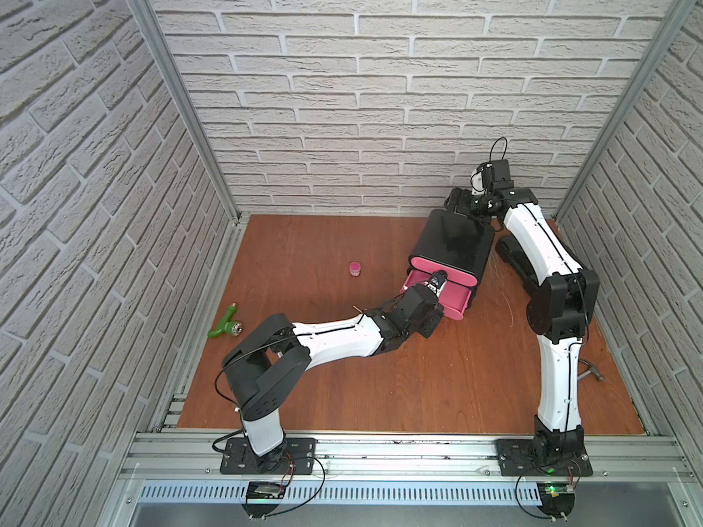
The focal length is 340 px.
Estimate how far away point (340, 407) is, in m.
0.82
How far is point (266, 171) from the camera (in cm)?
112.6
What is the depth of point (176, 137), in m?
0.92
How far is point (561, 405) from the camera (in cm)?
64.0
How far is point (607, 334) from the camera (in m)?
1.00
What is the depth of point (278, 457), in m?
0.66
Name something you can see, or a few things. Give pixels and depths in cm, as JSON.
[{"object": "aluminium front rail", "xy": [345, 459], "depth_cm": 76.7}, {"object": "green flashlight", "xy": [226, 323], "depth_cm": 93.0}]
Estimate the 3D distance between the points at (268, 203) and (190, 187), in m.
0.28
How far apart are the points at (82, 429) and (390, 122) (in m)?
0.99
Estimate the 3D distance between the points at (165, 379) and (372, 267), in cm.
64.0
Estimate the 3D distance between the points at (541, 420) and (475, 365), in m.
0.23
